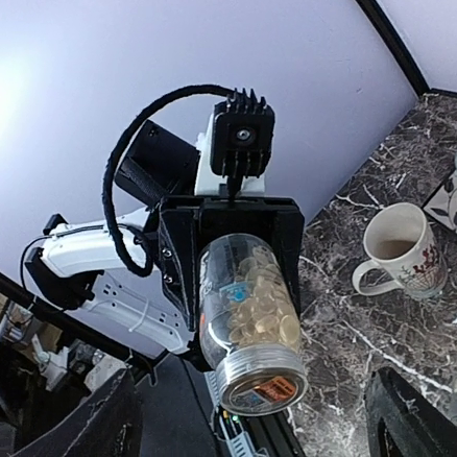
Right or left — which way should the gripper go to line up with the mug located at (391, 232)?
Answer: right
To get to the jar in this view, which way must the mug slide, left or right?
Answer: left
What depth direction, closer to the camera or farther from it, takes the jar to the mug?
Answer: farther
On screen, is the jar positioned down or up compared with the mug?
Answer: down
